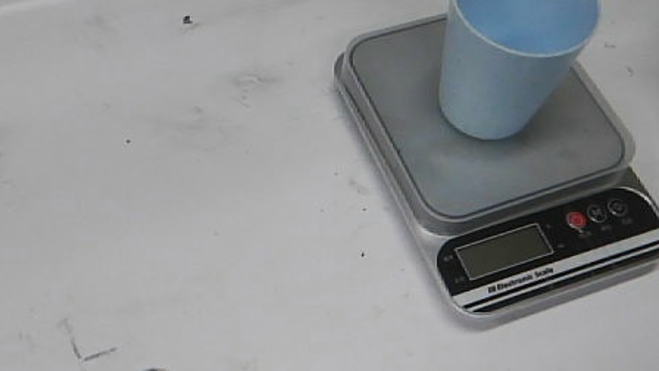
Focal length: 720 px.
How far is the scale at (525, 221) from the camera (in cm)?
46.2
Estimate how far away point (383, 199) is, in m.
0.447
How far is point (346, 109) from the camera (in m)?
0.479
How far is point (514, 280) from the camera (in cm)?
40.3
